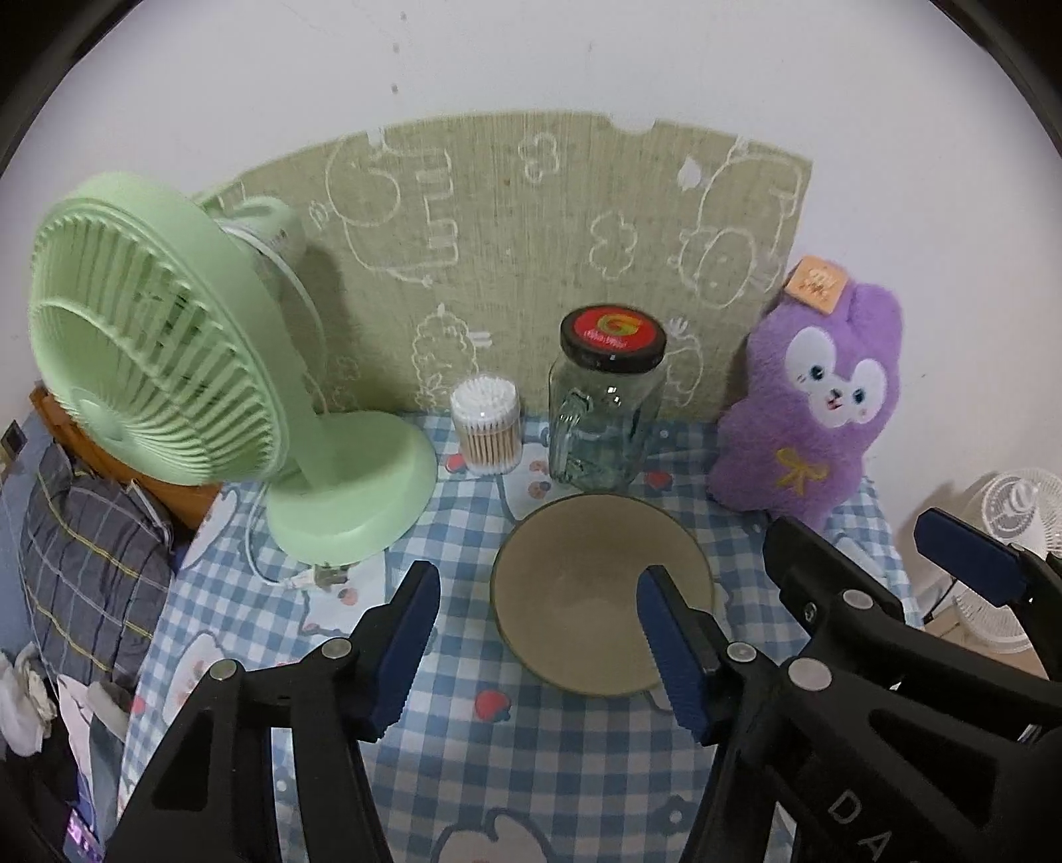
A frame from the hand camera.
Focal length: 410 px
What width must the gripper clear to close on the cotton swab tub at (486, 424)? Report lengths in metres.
0.054 m
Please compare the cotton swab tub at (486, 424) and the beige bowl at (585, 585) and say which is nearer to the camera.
The beige bowl
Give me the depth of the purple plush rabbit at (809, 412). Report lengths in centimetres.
24.4 cm
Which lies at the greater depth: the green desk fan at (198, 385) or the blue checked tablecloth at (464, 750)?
The blue checked tablecloth
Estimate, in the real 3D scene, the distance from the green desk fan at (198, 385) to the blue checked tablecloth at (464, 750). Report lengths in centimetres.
24.6 cm
